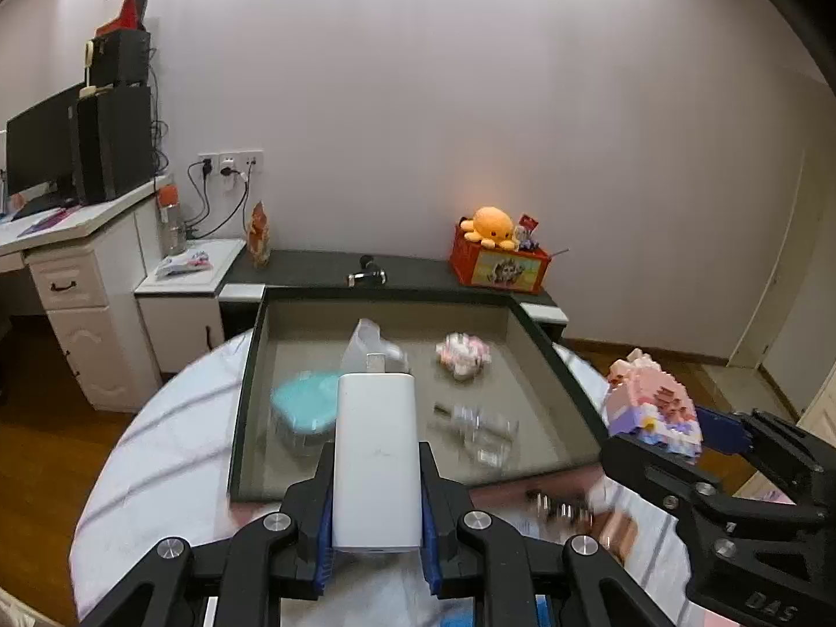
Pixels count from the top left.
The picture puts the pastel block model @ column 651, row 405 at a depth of 10.7 cm.
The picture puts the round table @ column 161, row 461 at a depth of 24.0 cm.
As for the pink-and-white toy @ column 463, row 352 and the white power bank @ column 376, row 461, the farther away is the pink-and-white toy.
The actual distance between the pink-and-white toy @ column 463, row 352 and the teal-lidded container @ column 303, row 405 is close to 16.7 cm.
